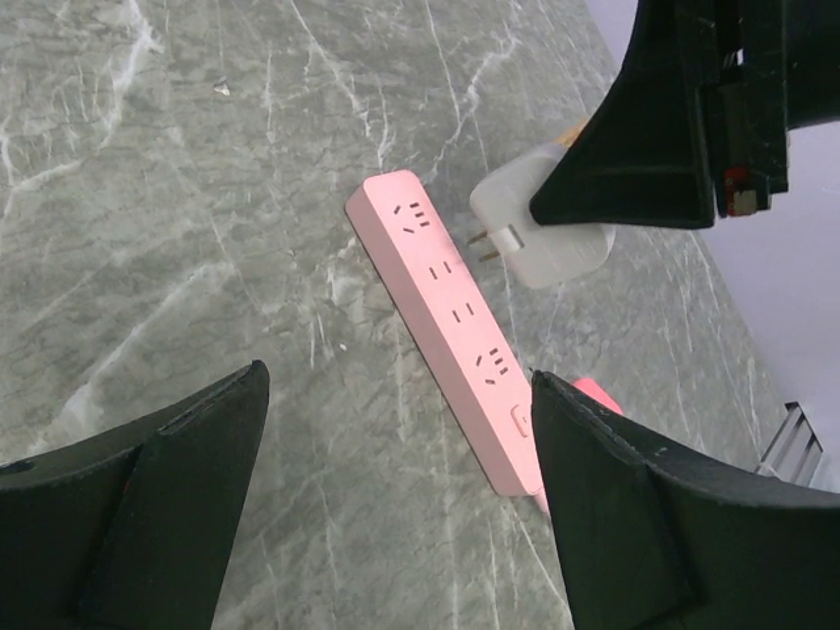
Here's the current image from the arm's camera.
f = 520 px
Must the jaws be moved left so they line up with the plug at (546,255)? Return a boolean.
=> false
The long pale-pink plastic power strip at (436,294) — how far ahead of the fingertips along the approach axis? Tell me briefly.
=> About 11.4 centimetres along the axis.
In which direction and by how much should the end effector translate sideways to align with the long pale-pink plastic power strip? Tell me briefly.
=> 1.5 centimetres right, roughly.
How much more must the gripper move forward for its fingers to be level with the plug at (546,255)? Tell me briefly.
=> Estimated 10.8 centimetres.
